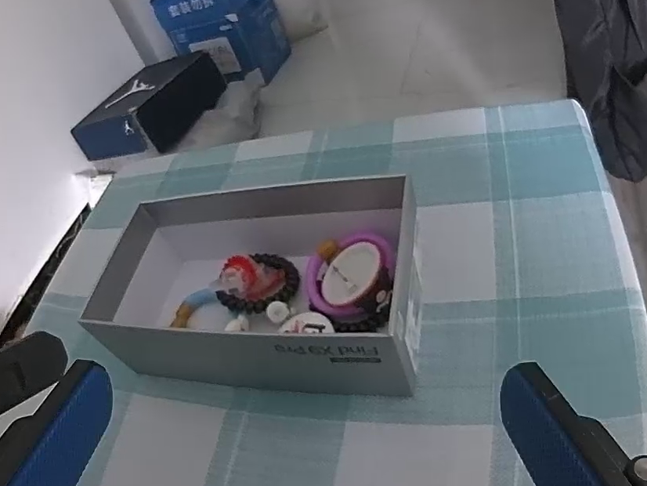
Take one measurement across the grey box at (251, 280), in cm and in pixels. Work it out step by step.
Actual size: about 11.5 cm
Opposite edges: (251, 188), (251, 386)
Size in pixels = 386 - 188 = 198 px
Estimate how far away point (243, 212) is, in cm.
29.8
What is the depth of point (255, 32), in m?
1.396
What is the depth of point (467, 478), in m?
0.191
